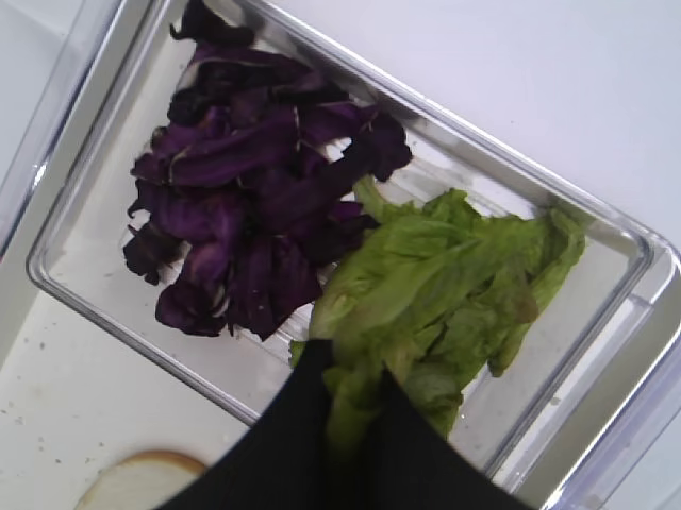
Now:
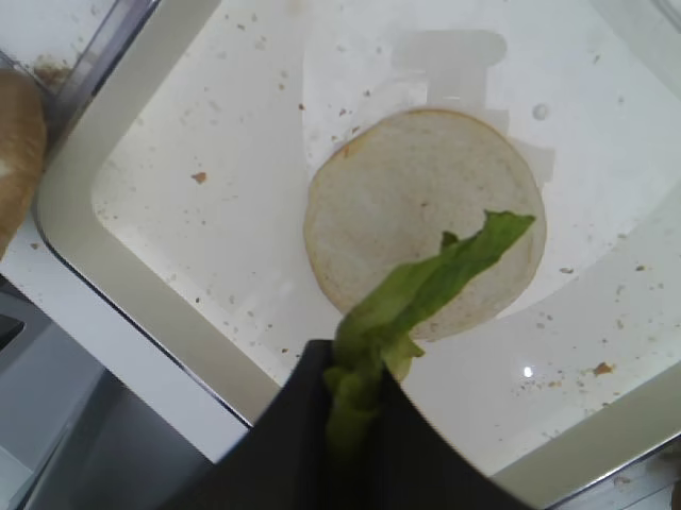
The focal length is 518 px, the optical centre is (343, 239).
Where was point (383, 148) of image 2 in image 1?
[110, 492]
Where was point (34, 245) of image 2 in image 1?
out of view
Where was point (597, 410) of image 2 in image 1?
out of view
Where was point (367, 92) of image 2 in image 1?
[101, 444]
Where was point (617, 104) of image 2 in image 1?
hidden
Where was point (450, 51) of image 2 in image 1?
[149, 407]
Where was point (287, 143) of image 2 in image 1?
[54, 489]
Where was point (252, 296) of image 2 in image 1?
out of view
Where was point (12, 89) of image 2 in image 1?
out of view
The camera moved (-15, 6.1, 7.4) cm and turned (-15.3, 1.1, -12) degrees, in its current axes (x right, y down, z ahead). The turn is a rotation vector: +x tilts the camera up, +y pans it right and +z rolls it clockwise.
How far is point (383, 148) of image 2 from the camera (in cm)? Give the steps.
Match in image 1: (110, 492)
Lens distortion: small
Without the rotation = (110, 492) rotated by (15.3, -1.1, 12) degrees = (85, 290)
Shift in x = 85 - 383 = -298 px
Pixels from centre = 85 - 343 = -258 px
Depth = (focal length × move right - pixels from centre × move ahead) / shift = (518 × (-15) - (-258) × 7.4) / (-298) = (-7770 - (-1909.2)) / (-298) = -5860.8 / (-298) = 19.7 cm
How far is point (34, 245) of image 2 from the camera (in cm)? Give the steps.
Match in image 1: out of view, so can't triangulate
Depth by eye ≈ 26.0 cm
